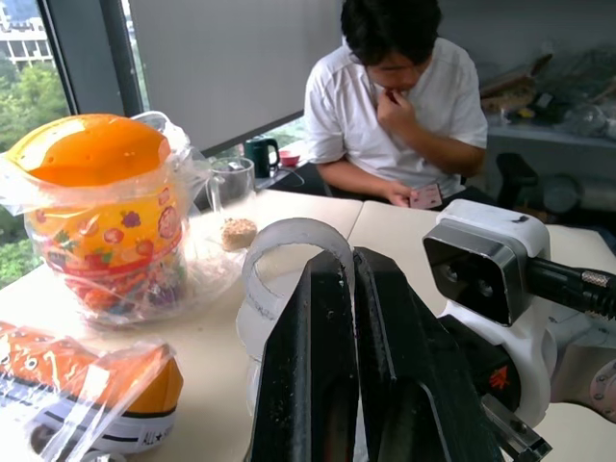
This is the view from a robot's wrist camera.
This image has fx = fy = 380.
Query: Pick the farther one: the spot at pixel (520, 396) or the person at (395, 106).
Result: The person at (395, 106).
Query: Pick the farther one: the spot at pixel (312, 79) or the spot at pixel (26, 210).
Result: The spot at pixel (312, 79).
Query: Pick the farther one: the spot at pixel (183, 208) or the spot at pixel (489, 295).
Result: The spot at pixel (183, 208).
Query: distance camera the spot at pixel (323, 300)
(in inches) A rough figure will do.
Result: That's 3 in.
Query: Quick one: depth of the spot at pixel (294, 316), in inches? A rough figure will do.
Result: 3 in, roughly.
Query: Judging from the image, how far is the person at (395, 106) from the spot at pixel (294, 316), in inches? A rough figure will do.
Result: ~37 in
